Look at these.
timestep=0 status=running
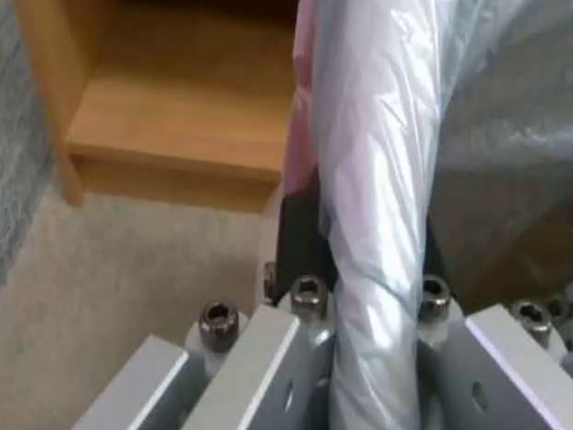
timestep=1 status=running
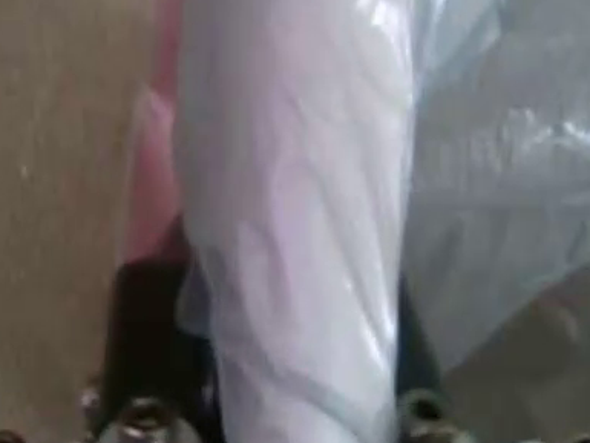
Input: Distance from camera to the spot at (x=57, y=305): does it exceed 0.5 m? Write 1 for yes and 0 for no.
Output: 0
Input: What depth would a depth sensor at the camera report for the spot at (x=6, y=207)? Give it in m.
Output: Approximately 0.300 m
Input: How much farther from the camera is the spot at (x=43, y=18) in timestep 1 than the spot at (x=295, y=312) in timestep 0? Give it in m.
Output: 0.217 m
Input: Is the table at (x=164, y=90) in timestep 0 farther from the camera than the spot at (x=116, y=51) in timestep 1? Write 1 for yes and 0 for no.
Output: 1
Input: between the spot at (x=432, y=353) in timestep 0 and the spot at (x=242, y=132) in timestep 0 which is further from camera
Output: The spot at (x=242, y=132) in timestep 0
